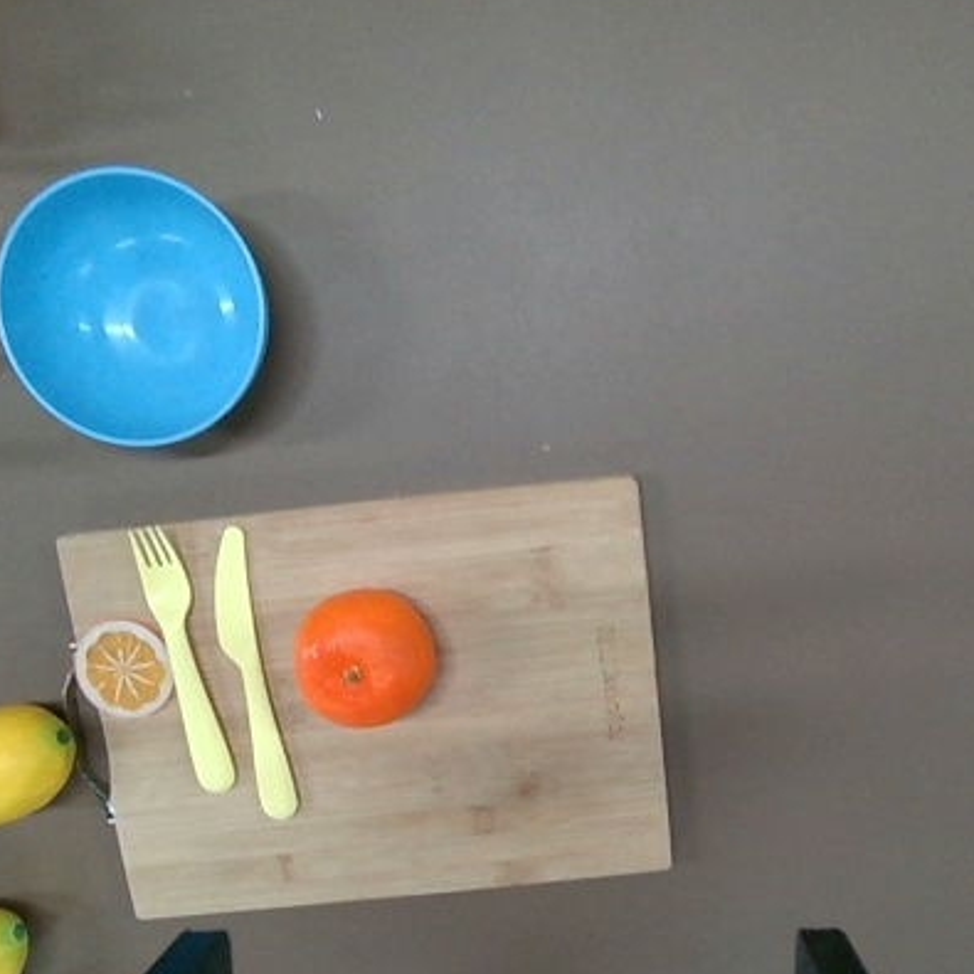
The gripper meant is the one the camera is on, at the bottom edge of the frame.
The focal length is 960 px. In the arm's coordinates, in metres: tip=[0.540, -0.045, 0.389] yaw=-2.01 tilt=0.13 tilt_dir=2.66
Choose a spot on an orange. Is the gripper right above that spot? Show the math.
Orange: at (363, 647)
Spot straight below the gripper: (562, 551)
Offset right in the image ≈ -0.102 m
Offset up in the image ≈ -0.038 m
Image right, in the arm's axes = (cos(yaw), sin(yaw)) = (cos(-2.01), sin(-2.01)) = (-0.425, -0.905)
Image up, in the arm's axes = (-sin(yaw), cos(yaw)) = (0.905, -0.425)
Move = offset right × image right + offset up × image up = -0.102 × (-0.425, -0.905) + (-0.038) × (0.905, -0.425) = (0.009, 0.108) m
New position = tip + move = (0.540, -0.045) + (0.009, 0.108) = (0.549, 0.063) m
Length of the move = √(0.009² + 0.108²) = 0.108 m
Lined up (within 0.02 m)? 0.108 ≥ 0.02, so no
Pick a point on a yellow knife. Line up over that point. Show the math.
Yellow knife: at (233, 590)
Spot straight below the gripper: (562, 551)
Offset right in the image ≈ -0.187 m
Offset up in the image ≈ -0.018 m
Image right, in the arm's axes = (cos(yaw), sin(yaw)) = (cos(-2.01), sin(-2.01)) = (-0.425, -0.905)
Image up, in the arm's axes = (-sin(yaw), cos(yaw)) = (0.905, -0.425)
Move = offset right × image right + offset up × image up = -0.187 × (-0.425, -0.905) + (-0.018) × (0.905, -0.425) = (0.063, 0.177) m
New position = tip + move = (0.540, -0.045) + (0.063, 0.177) = (0.603, 0.132) m
Length of the move = √(0.063² + 0.177²) = 0.188 m
Lined up before moving (within 0.02 m)? 0.188 ≥ 0.02, so no
